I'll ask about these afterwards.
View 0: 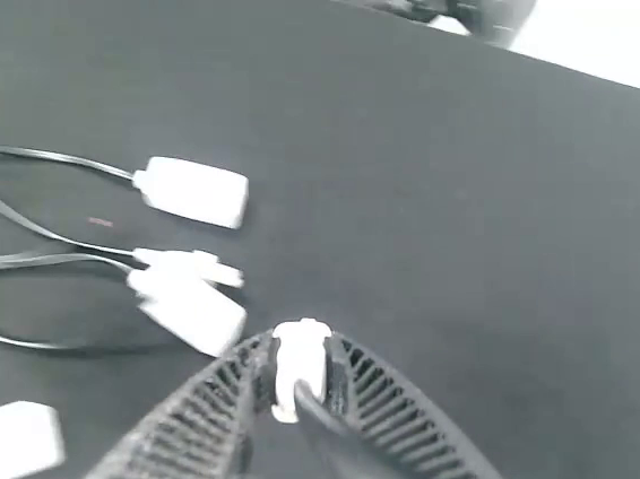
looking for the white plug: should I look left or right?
Left.
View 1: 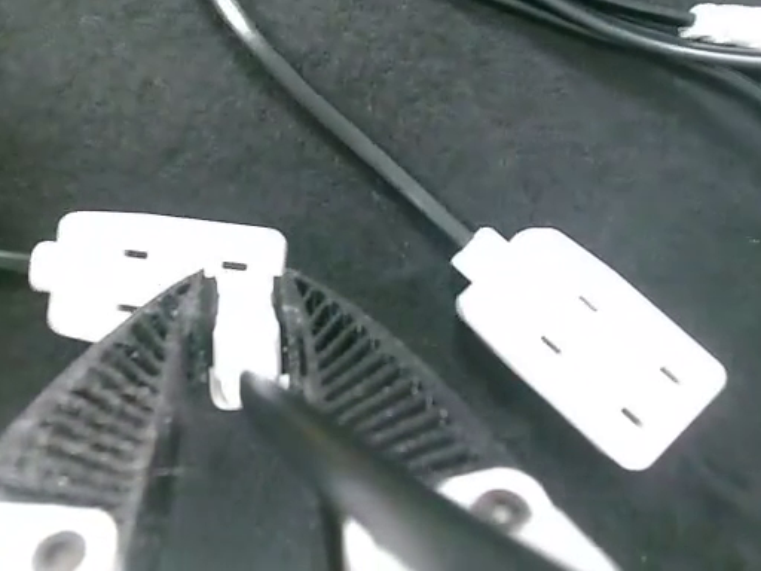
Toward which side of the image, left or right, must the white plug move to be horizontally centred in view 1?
Left.
